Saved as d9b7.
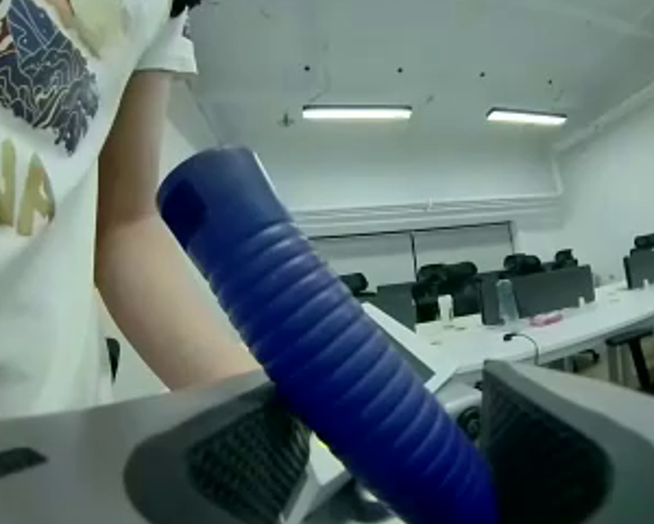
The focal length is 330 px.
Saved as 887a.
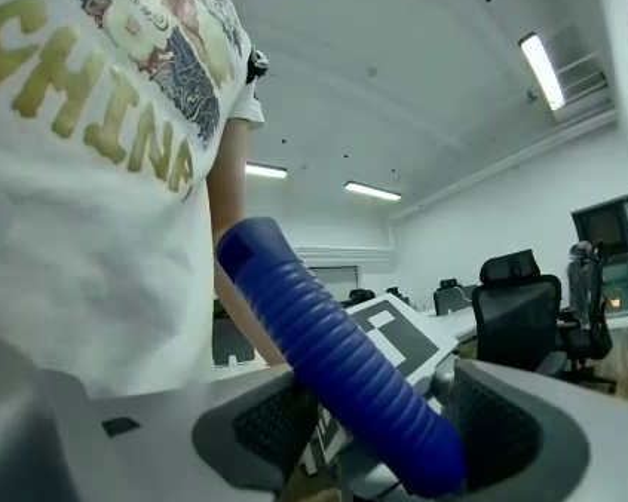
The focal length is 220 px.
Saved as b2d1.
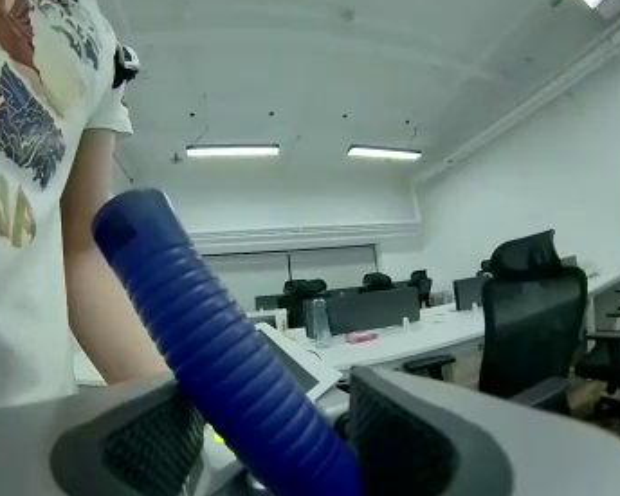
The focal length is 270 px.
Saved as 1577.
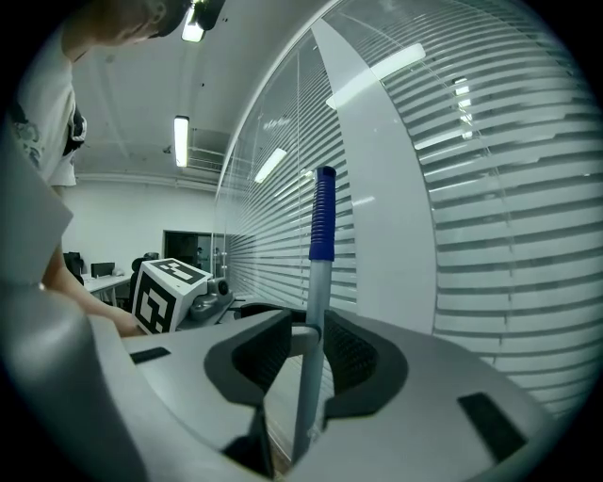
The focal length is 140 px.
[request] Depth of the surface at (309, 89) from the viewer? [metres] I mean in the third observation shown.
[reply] From the lens, the surface at (309, 89) is about 3.36 m away.
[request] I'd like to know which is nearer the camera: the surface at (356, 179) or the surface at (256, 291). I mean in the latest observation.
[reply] Weighing the surface at (356, 179) against the surface at (256, 291) for camera distance, the nearer is the surface at (356, 179).
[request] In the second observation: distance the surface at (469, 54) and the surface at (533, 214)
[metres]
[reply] The segment joining the surface at (469, 54) and the surface at (533, 214) has a length of 2.74 m.
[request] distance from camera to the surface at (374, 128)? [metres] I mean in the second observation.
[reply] The z-distance from the camera to the surface at (374, 128) is 3.29 m.
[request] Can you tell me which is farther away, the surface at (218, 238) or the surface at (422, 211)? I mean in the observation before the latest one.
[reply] Comparing how far the surface at (218, 238) and the surface at (422, 211) are from the camera, the farther is the surface at (422, 211).
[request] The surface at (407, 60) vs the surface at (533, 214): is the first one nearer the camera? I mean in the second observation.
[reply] Yes
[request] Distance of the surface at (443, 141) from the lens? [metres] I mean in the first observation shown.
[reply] The estimated depth of the surface at (443, 141) from the camera is 4.84 m.
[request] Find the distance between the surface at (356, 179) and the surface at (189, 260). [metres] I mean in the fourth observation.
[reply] The distance separating the surface at (356, 179) and the surface at (189, 260) is roughly 4.45 m.
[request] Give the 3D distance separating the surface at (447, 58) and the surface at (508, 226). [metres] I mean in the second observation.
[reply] The surface at (447, 58) and the surface at (508, 226) sit about 2.93 m from each other.
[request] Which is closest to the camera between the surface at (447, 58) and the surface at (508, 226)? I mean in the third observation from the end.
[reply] In the comparison between the surface at (447, 58) and the surface at (508, 226), the closer to the camera is the surface at (447, 58).
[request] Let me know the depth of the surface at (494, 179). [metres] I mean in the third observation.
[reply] From the lens, the surface at (494, 179) is about 3.89 m away.
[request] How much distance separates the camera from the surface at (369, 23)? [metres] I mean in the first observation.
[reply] From where the picture was taken, the surface at (369, 23) is about 2.83 m away.
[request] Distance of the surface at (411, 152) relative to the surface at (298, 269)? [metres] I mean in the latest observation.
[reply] The real-world distance between the surface at (298, 269) and the surface at (411, 152) is approximately 0.39 m.
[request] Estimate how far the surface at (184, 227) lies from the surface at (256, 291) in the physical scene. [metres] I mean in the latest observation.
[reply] The actual distance between the surface at (256, 291) and the surface at (184, 227) is close to 3.83 m.
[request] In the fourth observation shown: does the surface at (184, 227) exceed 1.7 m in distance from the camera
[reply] Yes
